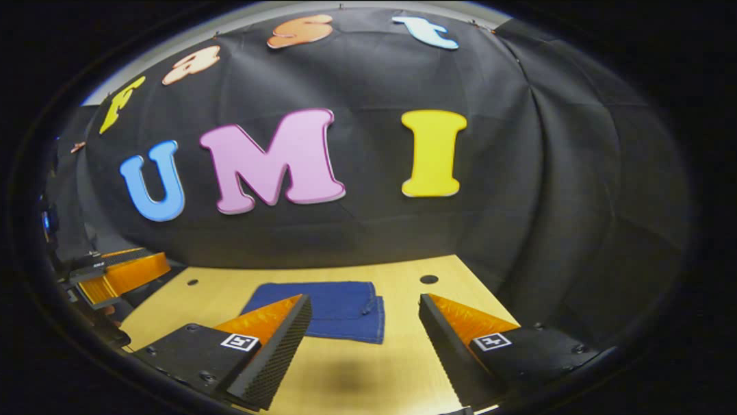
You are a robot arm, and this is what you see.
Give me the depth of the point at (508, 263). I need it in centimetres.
about 62.7cm
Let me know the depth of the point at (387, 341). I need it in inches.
about 15.5in
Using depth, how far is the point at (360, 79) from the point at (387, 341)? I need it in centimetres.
about 68.9cm
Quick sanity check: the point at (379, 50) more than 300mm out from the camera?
yes
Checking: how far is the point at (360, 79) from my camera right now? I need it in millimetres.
about 447mm
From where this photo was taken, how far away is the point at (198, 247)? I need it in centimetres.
about 58.5cm
